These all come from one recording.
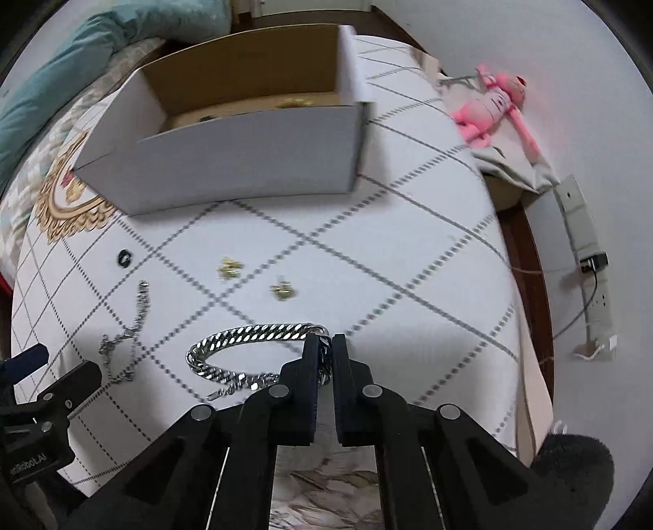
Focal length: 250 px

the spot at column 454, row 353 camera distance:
5 in.
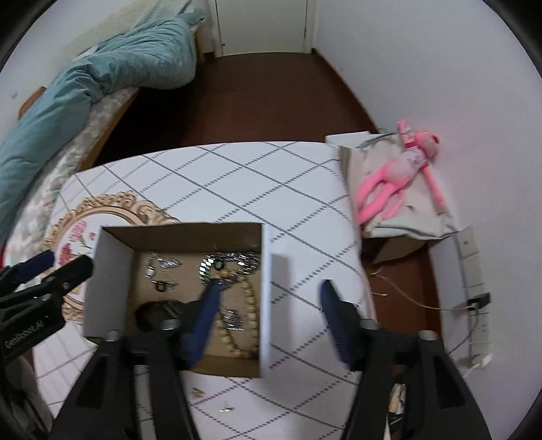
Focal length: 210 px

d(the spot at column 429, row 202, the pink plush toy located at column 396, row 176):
6 in.
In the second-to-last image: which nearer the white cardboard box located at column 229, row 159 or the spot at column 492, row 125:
The white cardboard box located at column 229, row 159.
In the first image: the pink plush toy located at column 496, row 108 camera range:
17 in.
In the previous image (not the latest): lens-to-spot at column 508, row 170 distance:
16 in.
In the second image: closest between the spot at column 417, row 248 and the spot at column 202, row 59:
The spot at column 417, row 248.
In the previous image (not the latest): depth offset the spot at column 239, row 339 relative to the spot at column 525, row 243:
-17 in.
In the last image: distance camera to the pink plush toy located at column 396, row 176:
21 in.
